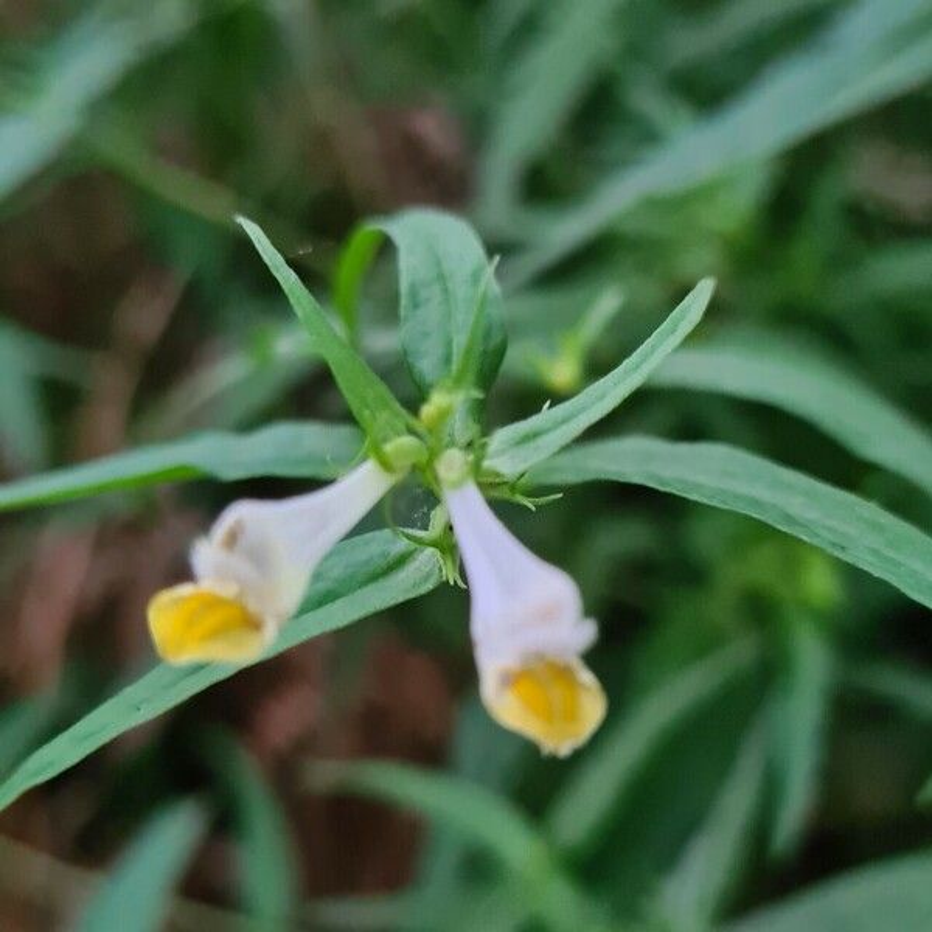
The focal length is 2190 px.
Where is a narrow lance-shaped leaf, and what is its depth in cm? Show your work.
Location: (799, 730)
Edge pixels: (783, 855), (811, 619)
Size in pixels = sqrt((811 - 783)**2 + (855 - 619)**2) = 238 px
Actual size ~ 2.0 cm
Depth = focal length * actual size / size in pixels = 2190 * 2.0 / 238 = 18.4 cm
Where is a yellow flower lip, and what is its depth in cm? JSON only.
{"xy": [549, 704], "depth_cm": 10.5}
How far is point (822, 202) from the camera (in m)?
0.210
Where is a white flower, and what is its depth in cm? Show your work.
Location: (525, 631)
Edge pixels: (466, 482), (572, 749)
Size in pixels = sqrt((572 - 466)**2 + (749 - 482)**2) = 287 px
Actual size ~ 1.4 cm
Depth = focal length * actual size / size in pixels = 2190 * 1.4 / 287 = 10.7 cm
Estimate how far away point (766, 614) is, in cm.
20.7
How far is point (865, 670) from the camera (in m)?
0.208
